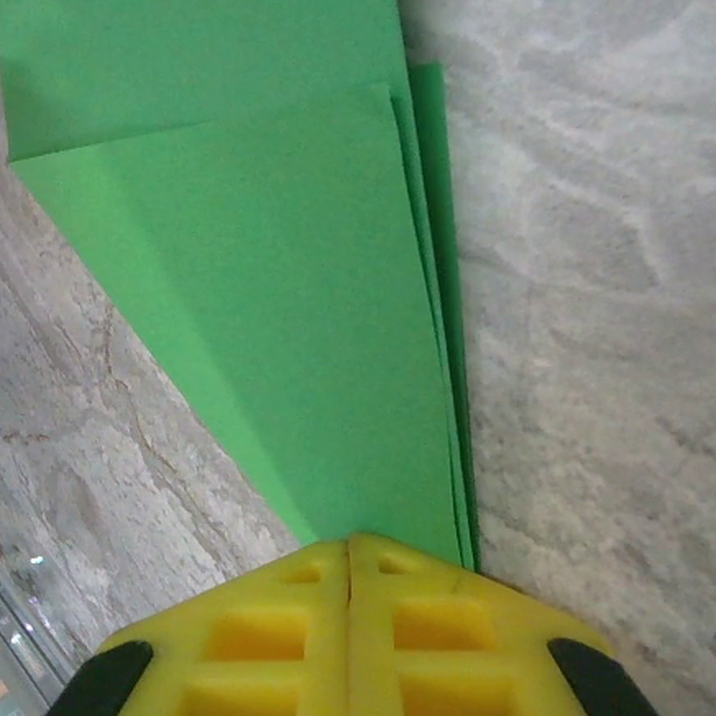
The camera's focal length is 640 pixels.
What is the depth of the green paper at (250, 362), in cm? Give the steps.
Actual size ≈ 6.1 cm
Edge pixels: (200, 125), (283, 517)
Size in the image = sqrt((283 - 200)^2 + (517 - 125)^2) = 401 px
Depth = focal length * actual size / size in the image = 640 * 6.1 / 401 = 9.7 cm
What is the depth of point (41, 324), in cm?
15.2
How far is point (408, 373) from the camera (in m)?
0.078
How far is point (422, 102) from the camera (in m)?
0.068
